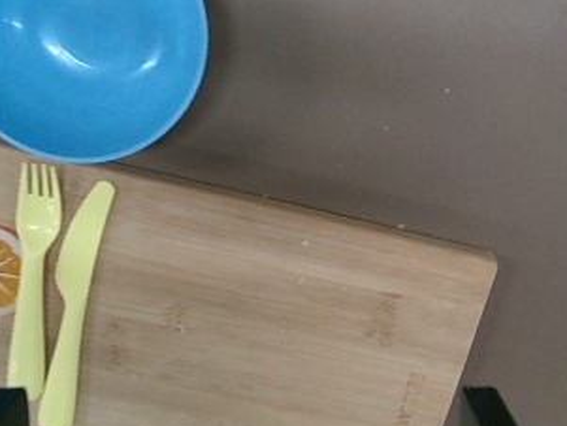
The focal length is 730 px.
Going straight from pixel 324,276 to the cutting board at 228,374 covers 89 mm.
In camera coordinates, the cutting board at 228,374 has a depth of 469 mm.
From where the picture was taken, pixel 260,285 is about 447 mm away.
